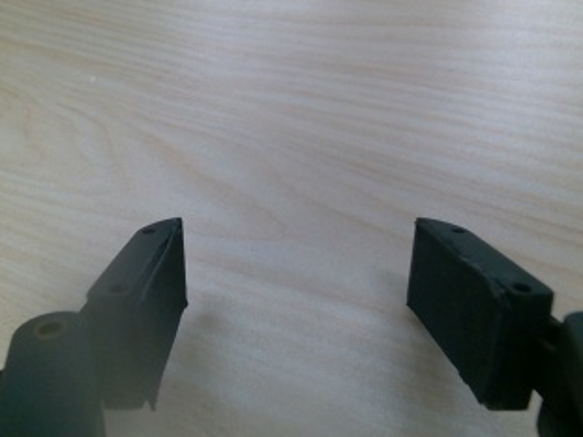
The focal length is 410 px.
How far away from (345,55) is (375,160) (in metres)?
0.060

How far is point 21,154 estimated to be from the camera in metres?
0.148

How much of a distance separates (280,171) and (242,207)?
19mm

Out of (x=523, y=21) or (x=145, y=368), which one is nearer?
(x=145, y=368)

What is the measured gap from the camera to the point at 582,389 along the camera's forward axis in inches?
2.10

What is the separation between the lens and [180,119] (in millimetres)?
157

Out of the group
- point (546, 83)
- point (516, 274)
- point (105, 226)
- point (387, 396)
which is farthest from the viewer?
point (546, 83)

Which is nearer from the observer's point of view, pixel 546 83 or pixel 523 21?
pixel 546 83

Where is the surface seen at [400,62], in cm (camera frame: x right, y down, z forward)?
(4.5, -6.5, 17.3)

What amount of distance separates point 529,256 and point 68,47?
0.680ft

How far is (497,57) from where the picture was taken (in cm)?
17.3

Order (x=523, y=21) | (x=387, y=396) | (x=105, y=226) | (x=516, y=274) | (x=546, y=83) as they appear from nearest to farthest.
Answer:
(x=516, y=274)
(x=387, y=396)
(x=105, y=226)
(x=546, y=83)
(x=523, y=21)

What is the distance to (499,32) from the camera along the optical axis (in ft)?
0.598

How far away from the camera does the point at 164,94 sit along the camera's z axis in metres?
0.165

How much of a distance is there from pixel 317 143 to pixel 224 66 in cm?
6.0

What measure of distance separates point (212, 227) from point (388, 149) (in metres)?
0.068

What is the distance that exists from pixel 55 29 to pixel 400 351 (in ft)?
0.700

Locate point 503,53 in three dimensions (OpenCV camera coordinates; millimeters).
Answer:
(87, -68, 175)

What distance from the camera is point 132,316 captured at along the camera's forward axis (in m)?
0.065

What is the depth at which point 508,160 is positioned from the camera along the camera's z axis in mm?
143

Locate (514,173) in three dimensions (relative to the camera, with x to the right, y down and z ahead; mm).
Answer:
(73, -15, 140)

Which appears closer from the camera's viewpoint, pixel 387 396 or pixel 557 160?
pixel 387 396

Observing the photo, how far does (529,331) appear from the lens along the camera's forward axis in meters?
0.065
